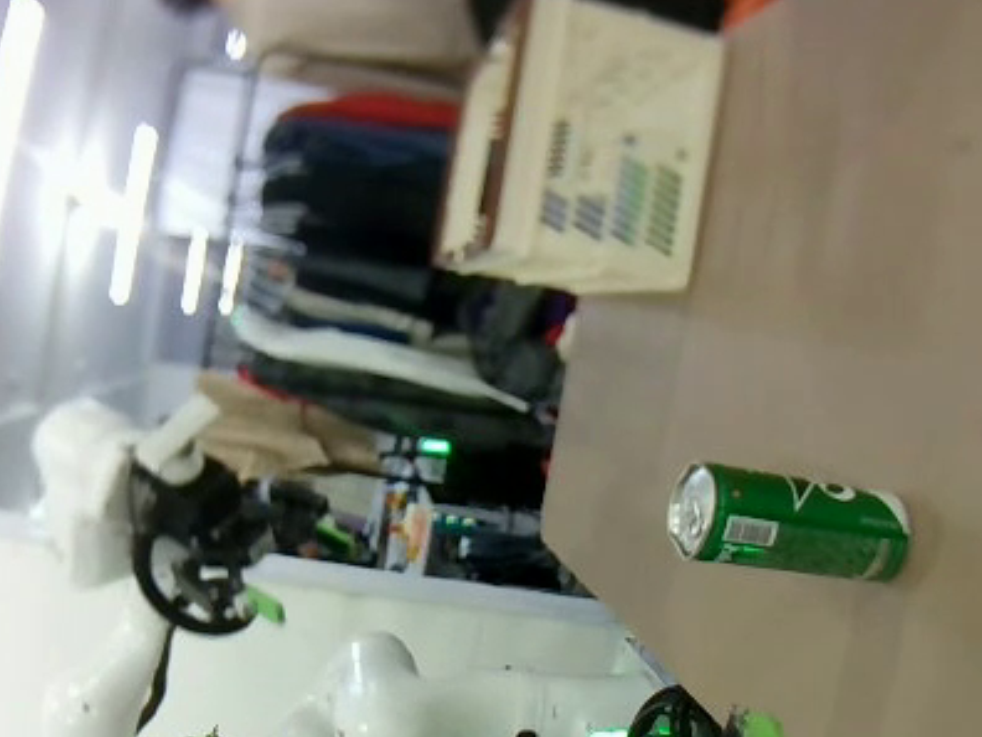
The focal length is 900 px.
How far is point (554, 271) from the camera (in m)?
0.904
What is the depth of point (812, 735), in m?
0.509
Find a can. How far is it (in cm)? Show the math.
Pixel: (792, 522)
Edge pixels: (783, 569), (794, 478)
Size in pixels = sqrt((794 - 783)**2 + (569 - 478)**2) = 92 px
Actual size ~ 4.8 cm
Depth = focal length * actual size / size in pixels = 900 * 4.8 / 92 = 47.0 cm
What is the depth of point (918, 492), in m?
0.451
